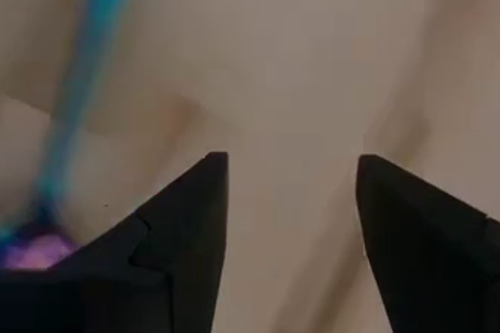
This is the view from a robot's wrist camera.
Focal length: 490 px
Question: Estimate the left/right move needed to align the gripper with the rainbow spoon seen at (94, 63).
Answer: 0.066 m left or so.

